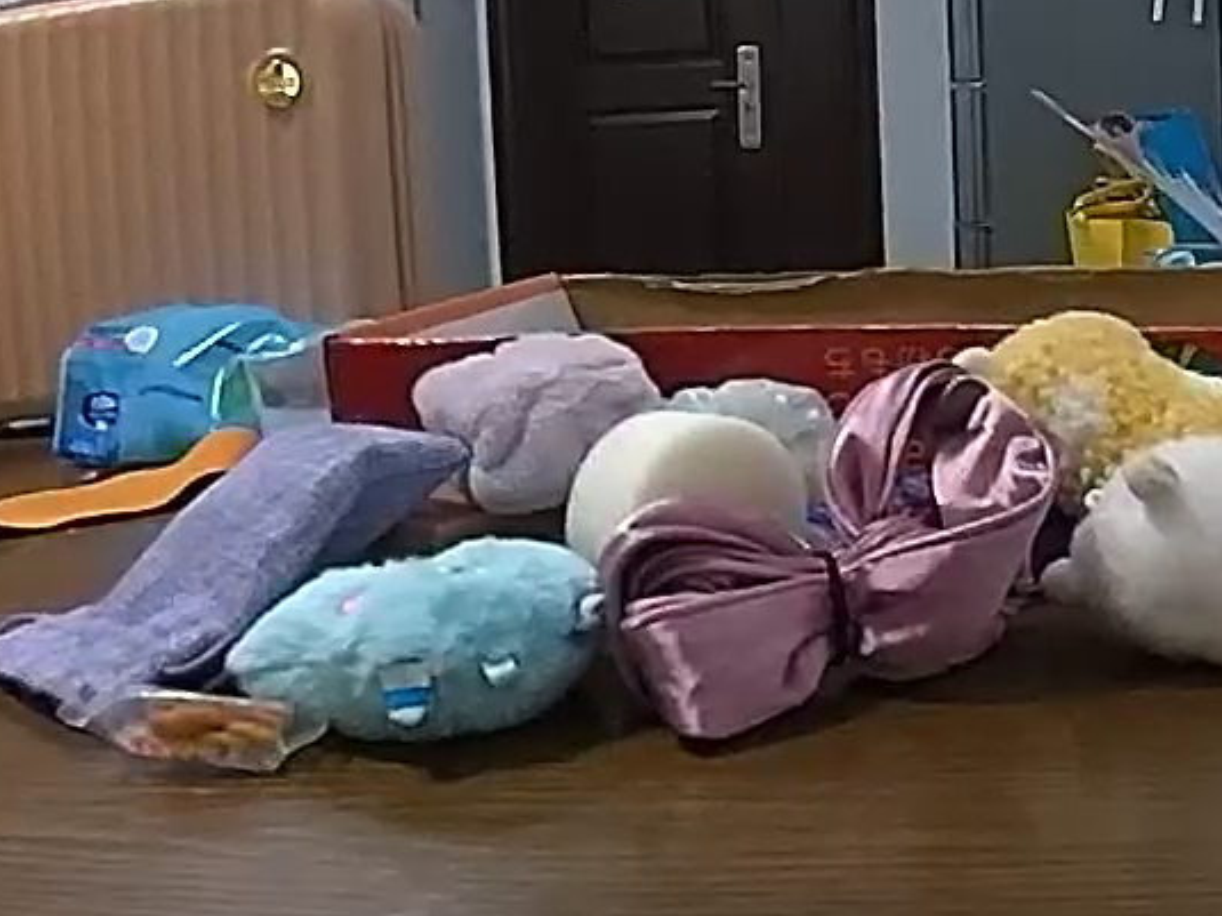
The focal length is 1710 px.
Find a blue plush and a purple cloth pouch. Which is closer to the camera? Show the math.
Blue plush: pixel (425, 636), depth ~ 36.7 cm
Purple cloth pouch: pixel (208, 579), depth ~ 43.3 cm
Depths: 36.7 < 43.3
Answer: blue plush
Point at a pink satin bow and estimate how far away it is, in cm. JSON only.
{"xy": [857, 569], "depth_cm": 40.3}
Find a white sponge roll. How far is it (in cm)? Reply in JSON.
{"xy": [670, 485], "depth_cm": 43.1}
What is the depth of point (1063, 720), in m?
0.39
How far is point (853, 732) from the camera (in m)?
0.39
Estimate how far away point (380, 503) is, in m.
0.46
